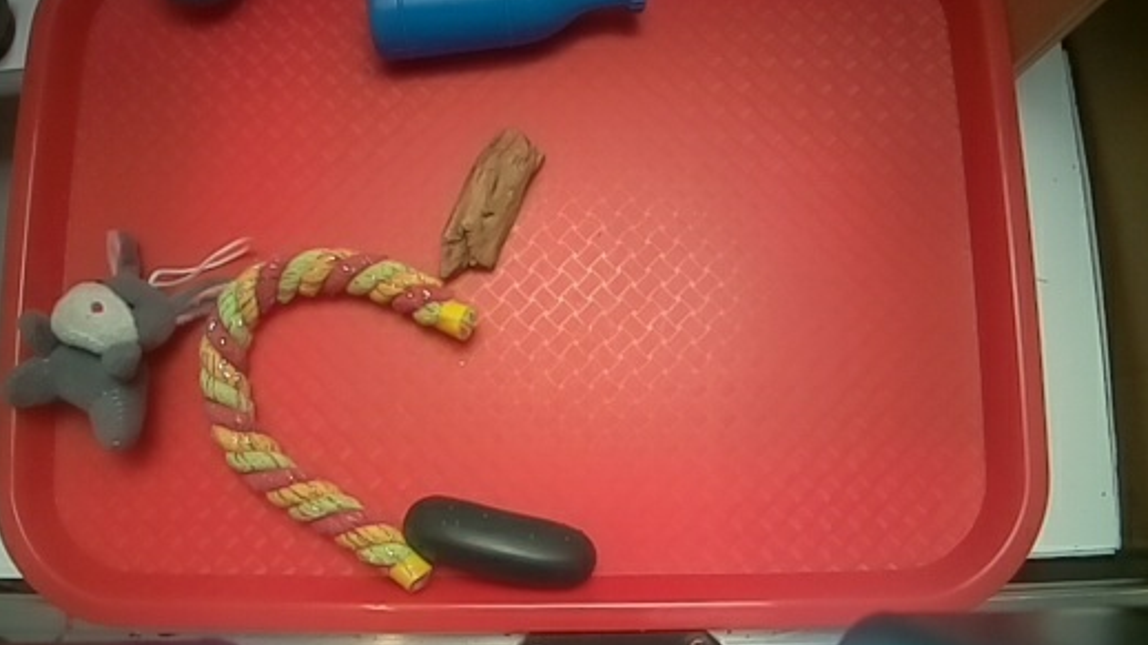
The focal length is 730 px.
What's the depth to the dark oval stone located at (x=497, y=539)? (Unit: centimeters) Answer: Looks like 26.1 cm.
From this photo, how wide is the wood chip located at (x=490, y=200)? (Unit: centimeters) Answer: Best guess: 2.4 cm.
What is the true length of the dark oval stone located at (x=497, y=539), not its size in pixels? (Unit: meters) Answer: Roughly 0.071 m.
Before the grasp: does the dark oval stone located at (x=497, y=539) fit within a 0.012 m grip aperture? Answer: nope
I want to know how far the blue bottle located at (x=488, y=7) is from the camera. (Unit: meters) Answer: Roughly 0.283 m from the viewpoint.
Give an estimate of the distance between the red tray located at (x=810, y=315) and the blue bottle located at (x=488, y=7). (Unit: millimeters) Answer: Just about 177 mm.
